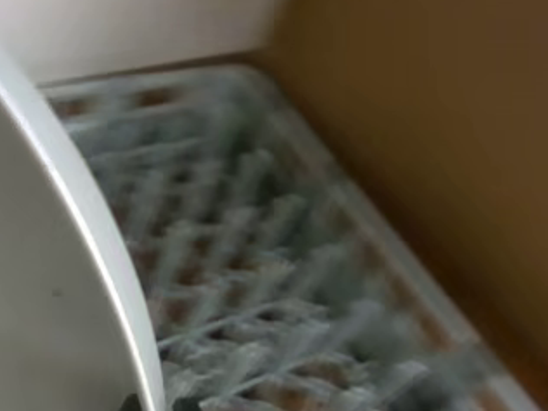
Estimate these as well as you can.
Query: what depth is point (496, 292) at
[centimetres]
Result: 60.2
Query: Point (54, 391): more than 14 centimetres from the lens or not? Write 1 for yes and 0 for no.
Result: 0
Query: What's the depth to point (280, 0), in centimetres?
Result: 75.8
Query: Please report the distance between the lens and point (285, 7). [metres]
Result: 0.748
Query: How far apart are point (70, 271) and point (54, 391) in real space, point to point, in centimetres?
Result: 2.7
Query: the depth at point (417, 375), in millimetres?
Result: 456
